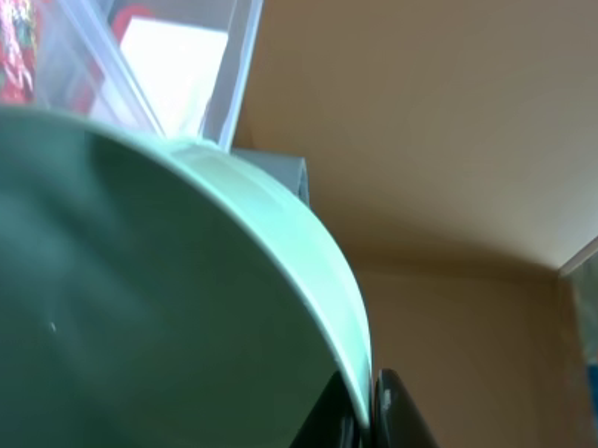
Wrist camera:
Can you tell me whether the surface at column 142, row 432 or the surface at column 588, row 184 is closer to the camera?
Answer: The surface at column 142, row 432 is closer.
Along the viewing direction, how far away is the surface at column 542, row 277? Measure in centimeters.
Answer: Estimated at 114.0 centimeters.
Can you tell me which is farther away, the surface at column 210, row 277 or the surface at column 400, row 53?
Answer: That would be the surface at column 400, row 53.
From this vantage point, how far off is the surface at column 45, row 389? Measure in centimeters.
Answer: Roughly 14.1 centimeters from the viewpoint.
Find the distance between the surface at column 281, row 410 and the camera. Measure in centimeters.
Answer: 13.7 centimeters from the camera.
